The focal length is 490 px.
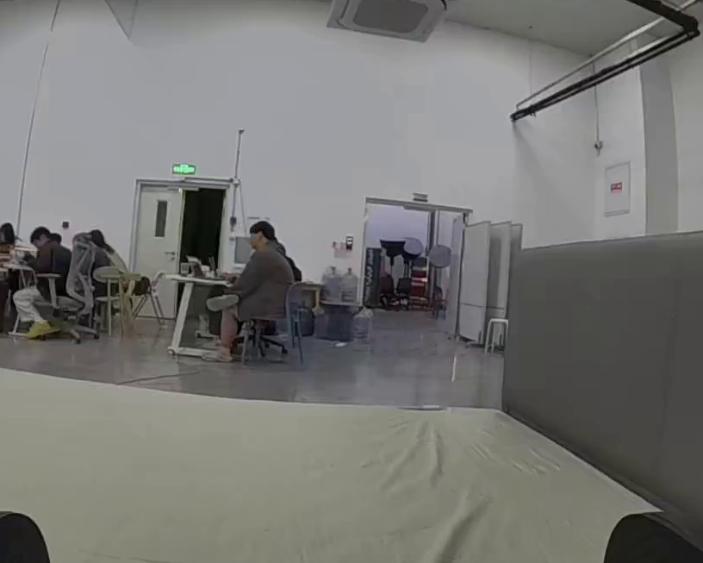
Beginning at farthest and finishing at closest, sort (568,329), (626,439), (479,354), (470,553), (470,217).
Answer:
(470,217)
(479,354)
(568,329)
(626,439)
(470,553)

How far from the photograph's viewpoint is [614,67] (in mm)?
5173

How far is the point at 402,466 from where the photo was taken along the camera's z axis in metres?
0.954

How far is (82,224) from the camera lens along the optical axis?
662.6 cm

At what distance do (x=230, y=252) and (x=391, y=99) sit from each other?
3468 millimetres

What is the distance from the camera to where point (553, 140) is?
25.944ft

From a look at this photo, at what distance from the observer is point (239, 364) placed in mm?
4493

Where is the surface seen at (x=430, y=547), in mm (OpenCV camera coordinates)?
(117, 382, 636)

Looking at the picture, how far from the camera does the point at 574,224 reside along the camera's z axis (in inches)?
314.42

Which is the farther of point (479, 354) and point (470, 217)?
point (470, 217)

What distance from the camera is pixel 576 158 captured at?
798.7 cm

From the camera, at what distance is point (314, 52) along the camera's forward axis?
7.170m

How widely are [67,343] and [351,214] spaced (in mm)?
4462

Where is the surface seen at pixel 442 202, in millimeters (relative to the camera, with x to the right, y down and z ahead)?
(1443, -1249, 7597)

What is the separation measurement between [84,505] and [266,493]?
0.303 m

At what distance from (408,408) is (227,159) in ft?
20.758

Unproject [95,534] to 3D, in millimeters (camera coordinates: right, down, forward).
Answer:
(-347, 349, 553)

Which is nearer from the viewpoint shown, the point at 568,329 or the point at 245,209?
the point at 568,329

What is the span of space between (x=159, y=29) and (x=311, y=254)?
4377 mm

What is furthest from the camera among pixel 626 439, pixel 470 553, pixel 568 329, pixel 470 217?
pixel 470 217

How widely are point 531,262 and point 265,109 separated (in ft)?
21.474

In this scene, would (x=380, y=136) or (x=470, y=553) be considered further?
(x=380, y=136)

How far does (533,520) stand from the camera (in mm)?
720
